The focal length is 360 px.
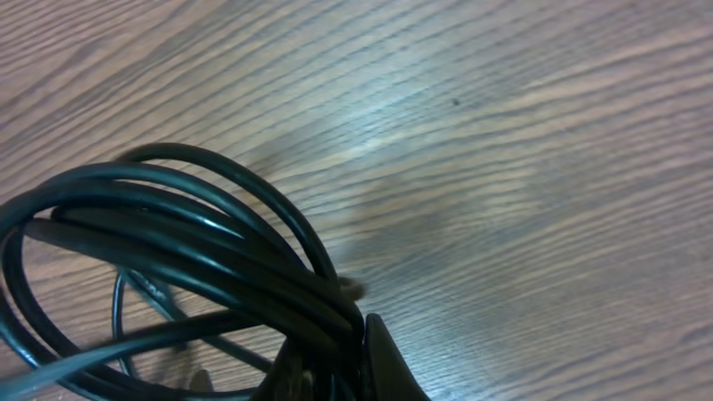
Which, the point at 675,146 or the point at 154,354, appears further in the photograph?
the point at 154,354

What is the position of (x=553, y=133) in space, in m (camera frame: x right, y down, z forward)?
(0.115, -0.038, 0.207)

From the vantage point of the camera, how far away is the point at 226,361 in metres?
0.238

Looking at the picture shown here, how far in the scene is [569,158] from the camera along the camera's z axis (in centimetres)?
20.7

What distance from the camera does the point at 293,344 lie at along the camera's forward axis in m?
0.074

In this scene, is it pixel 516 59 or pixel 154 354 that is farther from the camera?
pixel 154 354

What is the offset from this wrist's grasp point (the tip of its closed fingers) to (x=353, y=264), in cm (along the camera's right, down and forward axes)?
(0.0, 0.6, 13.0)

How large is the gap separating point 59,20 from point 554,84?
1.008ft

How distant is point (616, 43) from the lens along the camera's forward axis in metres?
0.199

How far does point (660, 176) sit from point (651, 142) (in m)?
0.020

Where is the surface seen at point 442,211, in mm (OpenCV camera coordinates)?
(54, 7, 216)

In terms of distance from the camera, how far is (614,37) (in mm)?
199

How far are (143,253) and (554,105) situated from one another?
215 millimetres

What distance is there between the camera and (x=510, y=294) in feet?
0.712

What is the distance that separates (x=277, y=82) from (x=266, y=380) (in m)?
0.190

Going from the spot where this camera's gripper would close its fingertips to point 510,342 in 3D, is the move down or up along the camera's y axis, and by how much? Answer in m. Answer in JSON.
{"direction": "down", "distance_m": 0.053}

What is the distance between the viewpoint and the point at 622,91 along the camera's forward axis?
0.201m

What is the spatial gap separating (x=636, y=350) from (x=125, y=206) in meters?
0.271

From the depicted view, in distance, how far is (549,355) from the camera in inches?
8.58

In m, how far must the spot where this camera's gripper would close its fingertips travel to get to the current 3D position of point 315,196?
0.135

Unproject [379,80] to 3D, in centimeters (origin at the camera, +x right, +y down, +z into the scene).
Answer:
(1.5, -7.0, 21.3)

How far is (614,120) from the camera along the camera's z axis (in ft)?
0.666

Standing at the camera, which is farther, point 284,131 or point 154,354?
point 154,354

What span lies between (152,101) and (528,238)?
0.247 meters

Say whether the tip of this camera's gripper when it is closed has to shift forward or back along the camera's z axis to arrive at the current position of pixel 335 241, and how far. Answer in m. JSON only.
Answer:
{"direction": "forward", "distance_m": 0.130}
